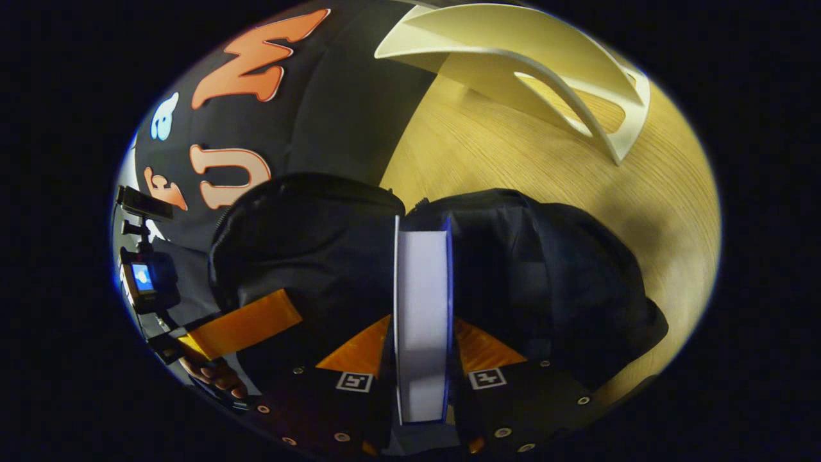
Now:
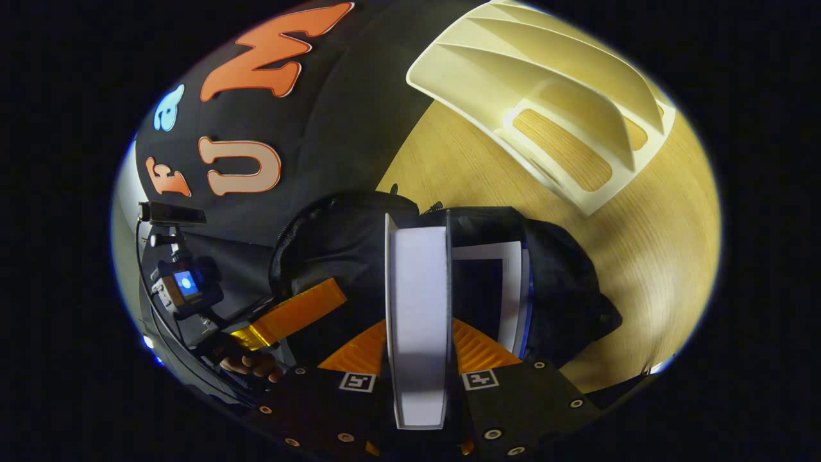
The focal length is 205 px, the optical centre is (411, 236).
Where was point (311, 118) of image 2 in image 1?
[299, 123]
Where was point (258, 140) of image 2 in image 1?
[246, 147]
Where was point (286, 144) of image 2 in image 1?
[274, 151]
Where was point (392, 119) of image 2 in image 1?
[380, 121]
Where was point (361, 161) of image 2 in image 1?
[352, 167]
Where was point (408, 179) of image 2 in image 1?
[403, 180]
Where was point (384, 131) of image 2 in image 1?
[373, 134]
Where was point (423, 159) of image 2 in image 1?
[413, 156]
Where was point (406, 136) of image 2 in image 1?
[396, 138]
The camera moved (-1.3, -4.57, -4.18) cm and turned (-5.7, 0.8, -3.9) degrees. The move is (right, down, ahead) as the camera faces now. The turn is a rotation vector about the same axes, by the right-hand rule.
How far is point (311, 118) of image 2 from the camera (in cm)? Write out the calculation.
In image 1: (299, 123)
Lens distortion: too large to triangulate
Depth ≈ 41.1 cm
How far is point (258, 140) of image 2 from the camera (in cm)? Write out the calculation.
In image 1: (246, 147)
Lens distortion: too large to triangulate
Depth ≈ 40.4 cm
